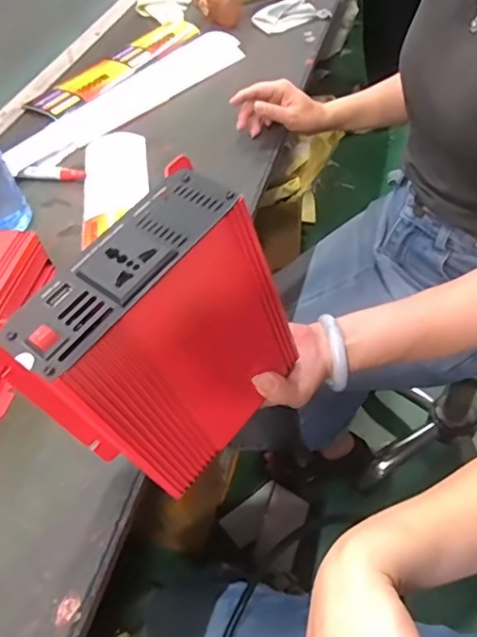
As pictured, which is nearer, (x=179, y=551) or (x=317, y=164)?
(x=179, y=551)

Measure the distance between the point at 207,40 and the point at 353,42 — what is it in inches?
63.41

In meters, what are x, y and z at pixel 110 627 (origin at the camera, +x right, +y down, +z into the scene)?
(-0.238, 0.577, 1.036)

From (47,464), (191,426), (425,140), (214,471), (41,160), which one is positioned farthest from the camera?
(214,471)

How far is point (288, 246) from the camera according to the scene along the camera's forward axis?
151.7 cm

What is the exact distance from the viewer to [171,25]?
931 millimetres

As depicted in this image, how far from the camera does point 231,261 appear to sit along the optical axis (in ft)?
1.017

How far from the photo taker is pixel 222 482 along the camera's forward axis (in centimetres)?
111.7

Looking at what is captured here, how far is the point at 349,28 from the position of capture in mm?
2206

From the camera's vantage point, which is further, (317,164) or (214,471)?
(317,164)

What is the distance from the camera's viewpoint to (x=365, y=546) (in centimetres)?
29.9

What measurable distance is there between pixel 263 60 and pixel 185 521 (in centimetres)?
80.6

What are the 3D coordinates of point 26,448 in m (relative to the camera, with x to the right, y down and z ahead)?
(-0.170, 0.104, 0.447)

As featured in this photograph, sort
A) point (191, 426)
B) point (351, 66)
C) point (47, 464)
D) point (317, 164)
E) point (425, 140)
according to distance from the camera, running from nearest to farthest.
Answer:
1. point (191, 426)
2. point (47, 464)
3. point (425, 140)
4. point (317, 164)
5. point (351, 66)

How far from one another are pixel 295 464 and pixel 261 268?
87.0 centimetres

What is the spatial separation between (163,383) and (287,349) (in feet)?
0.414

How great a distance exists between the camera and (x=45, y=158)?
2.330ft

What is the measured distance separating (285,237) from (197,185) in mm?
1214

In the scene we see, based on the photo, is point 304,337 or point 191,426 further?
point 304,337

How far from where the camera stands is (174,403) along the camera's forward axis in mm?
337

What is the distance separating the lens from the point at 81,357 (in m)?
0.270

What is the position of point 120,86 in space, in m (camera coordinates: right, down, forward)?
(-0.179, -0.352, 0.827)

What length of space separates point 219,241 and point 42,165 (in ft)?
1.586
